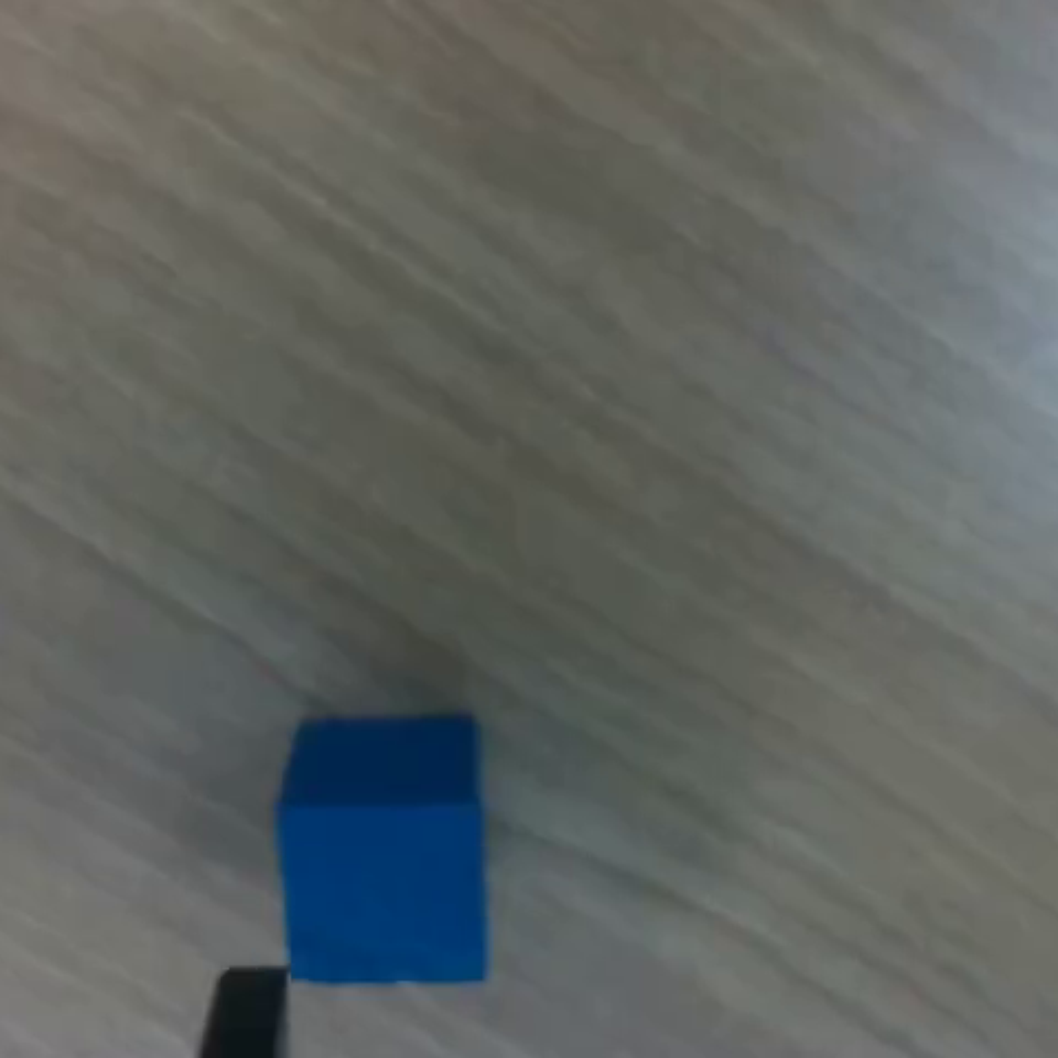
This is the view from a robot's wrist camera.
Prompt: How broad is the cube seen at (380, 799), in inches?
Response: Approx. 1 inch.

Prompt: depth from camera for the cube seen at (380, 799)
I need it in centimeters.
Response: Approx. 17 centimeters.

